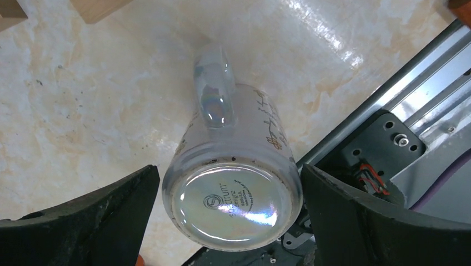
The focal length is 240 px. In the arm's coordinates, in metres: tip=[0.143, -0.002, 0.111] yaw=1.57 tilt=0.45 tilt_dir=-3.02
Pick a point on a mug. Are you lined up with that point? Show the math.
Mug: at (233, 191)
Where the gripper would land: (229, 167)
Error right in the image ≈ 0.004 m
Error up in the image ≈ 0.004 m
Image right, in the arm's axes = (cos(yaw), sin(yaw)) = (cos(1.57), sin(1.57)) = (0.001, 1.000)
Image up, in the arm's axes = (-sin(yaw), cos(yaw)) = (-1.000, 0.001)
Move = error right × image right + error up × image up = 0.004 × (0.001, 1.000) + 0.004 × (-1.000, 0.001) = (-0.004, 0.004) m
Target = tip + move = (0.143, -0.002) + (-0.004, 0.004) = (0.139, 0.002) m
Distance to move = √((-0.004)² + 0.004²) = 0.006 m
Lined up (within 0.02 m)? 0.006 < 0.02, so yes
